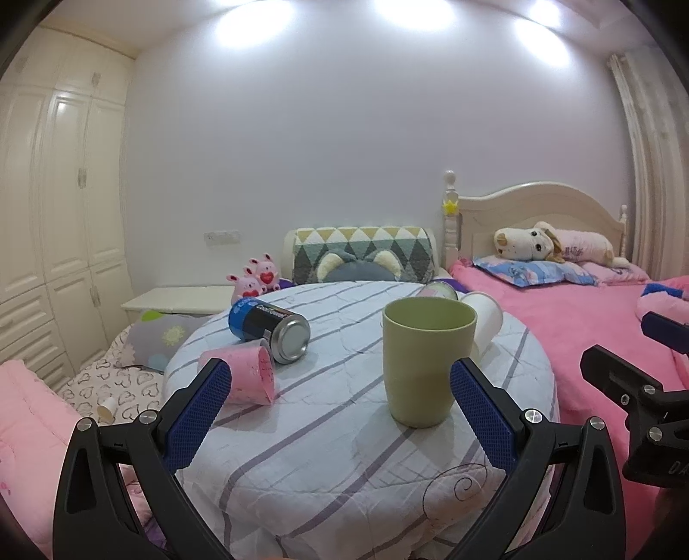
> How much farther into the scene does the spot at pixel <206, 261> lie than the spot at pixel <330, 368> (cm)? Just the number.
118.6
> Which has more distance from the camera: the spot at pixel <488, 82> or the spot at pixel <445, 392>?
spot at pixel <488, 82>
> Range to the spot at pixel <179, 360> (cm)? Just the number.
30.4
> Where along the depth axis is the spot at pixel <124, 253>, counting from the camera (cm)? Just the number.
151.0
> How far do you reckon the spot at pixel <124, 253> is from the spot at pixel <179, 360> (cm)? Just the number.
187.1
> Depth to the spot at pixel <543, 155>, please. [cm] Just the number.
113.0
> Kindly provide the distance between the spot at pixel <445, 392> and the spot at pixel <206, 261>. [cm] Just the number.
159.0
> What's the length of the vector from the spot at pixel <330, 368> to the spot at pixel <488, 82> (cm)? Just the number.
173.3
